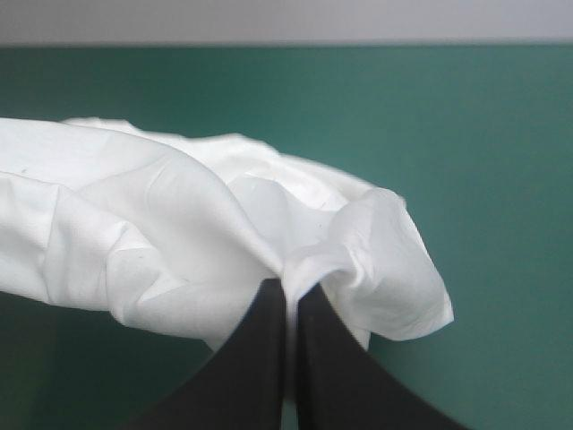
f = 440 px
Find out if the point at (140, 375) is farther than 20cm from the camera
Yes.
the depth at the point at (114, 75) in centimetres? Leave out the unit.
50.0
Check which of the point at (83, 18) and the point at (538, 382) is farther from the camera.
point at (83, 18)
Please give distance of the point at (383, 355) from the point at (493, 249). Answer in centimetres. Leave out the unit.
12.7
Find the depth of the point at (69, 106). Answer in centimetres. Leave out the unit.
49.0
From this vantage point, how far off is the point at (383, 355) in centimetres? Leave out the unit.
35.5
